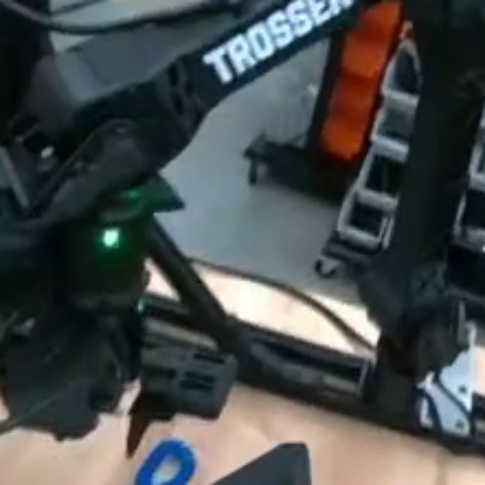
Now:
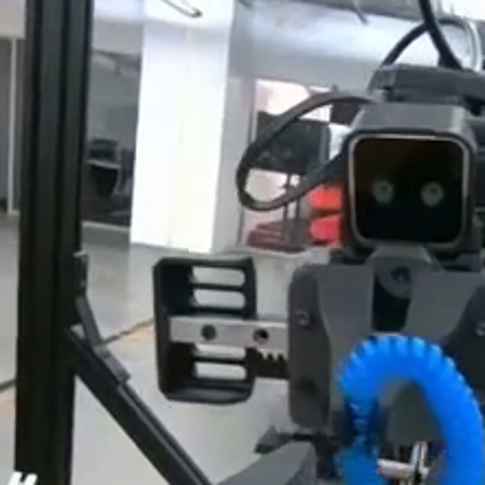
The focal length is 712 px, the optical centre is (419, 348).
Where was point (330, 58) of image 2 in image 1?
out of view
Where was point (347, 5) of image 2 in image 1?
out of view
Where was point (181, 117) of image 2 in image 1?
out of view
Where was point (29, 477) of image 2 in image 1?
out of view
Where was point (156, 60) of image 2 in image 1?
out of view
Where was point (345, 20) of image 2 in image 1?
out of view
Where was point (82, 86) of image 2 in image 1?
out of view
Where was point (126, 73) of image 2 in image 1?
out of view
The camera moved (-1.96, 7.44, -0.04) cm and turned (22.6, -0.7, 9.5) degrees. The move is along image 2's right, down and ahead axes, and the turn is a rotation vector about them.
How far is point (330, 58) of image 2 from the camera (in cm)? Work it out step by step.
In image 1: out of view, so can't triangulate
Depth ≈ 511.4 cm
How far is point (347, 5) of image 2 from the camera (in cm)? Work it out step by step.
In image 1: out of view, so can't triangulate
Depth ≈ 505.9 cm
